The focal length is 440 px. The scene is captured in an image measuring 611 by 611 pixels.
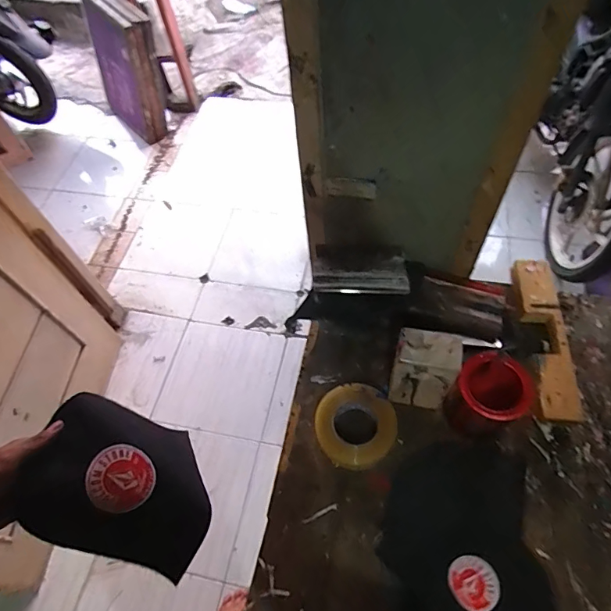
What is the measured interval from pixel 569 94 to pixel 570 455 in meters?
1.567

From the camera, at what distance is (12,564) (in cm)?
114.6

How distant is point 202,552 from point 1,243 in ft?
3.378

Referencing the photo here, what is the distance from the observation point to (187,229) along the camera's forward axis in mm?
2096

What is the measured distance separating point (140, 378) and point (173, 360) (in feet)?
0.444

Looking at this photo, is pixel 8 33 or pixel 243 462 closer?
pixel 243 462

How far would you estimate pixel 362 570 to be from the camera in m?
0.700

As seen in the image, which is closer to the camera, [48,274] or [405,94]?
[405,94]

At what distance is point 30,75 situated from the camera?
224.3 centimetres

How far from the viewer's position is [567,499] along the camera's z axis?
72.5cm

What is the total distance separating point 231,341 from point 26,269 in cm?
71.2

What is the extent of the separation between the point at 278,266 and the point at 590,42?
149.1cm

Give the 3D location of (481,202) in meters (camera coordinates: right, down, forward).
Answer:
(0.318, -0.186, 0.790)

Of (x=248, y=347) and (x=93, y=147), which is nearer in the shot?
(x=248, y=347)

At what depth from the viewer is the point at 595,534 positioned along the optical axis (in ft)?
2.357

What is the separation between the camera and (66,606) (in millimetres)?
1226

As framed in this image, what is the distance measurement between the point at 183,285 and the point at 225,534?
966 mm

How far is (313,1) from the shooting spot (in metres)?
0.575

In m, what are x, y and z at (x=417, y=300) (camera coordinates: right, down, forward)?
(0.230, -0.010, 0.899)

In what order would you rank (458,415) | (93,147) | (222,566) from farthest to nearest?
1. (93,147)
2. (222,566)
3. (458,415)

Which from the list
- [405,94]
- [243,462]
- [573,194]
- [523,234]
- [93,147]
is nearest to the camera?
[405,94]

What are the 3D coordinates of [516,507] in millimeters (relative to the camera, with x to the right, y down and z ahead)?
(354, 338, 732)

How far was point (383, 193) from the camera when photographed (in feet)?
2.639
